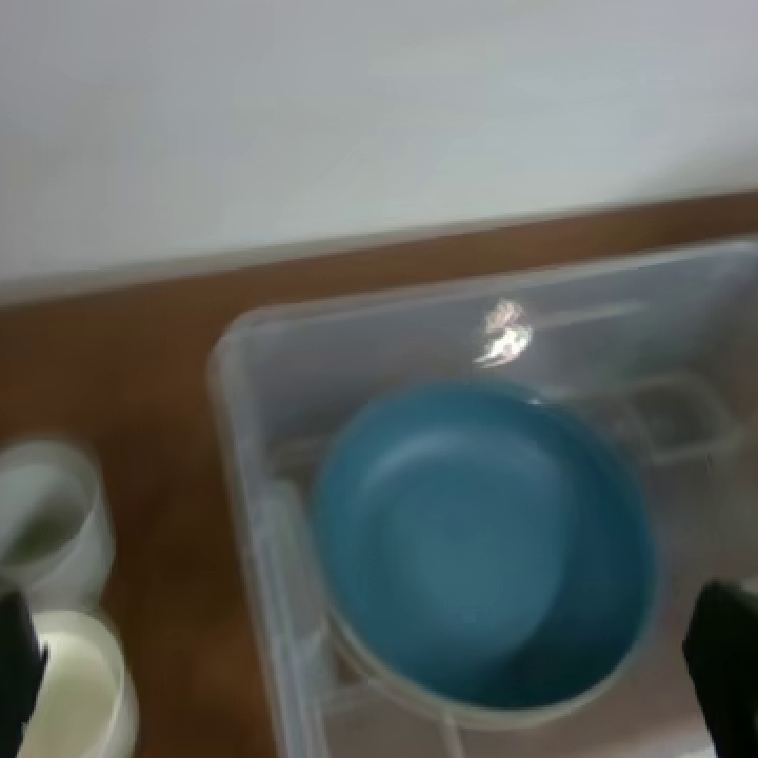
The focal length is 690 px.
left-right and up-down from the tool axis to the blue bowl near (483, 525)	right by 71 mm, then down by 201 mm
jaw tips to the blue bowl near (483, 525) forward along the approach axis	278 mm
